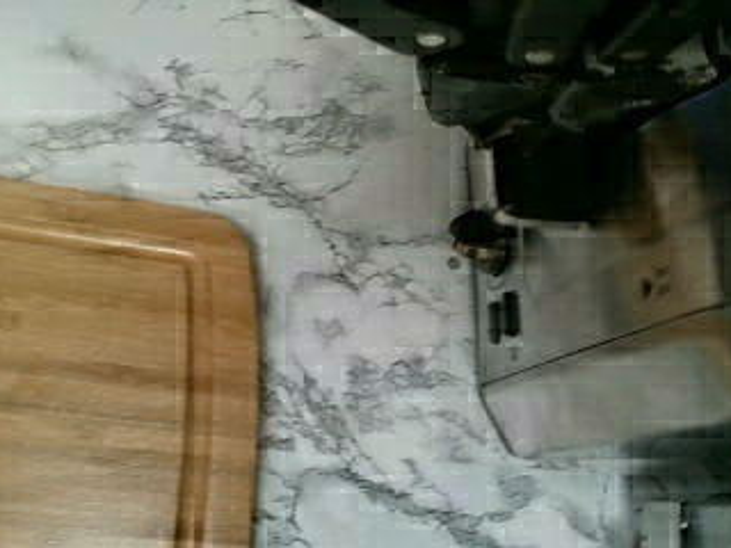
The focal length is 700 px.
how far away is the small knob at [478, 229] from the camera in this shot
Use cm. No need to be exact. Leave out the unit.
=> 25
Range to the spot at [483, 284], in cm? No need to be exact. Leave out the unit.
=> 28
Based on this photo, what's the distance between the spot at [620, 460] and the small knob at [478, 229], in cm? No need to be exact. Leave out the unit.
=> 13
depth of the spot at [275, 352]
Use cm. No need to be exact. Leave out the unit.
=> 29
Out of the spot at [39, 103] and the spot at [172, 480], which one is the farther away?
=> spot at [39, 103]
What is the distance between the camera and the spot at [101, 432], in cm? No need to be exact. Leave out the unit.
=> 25
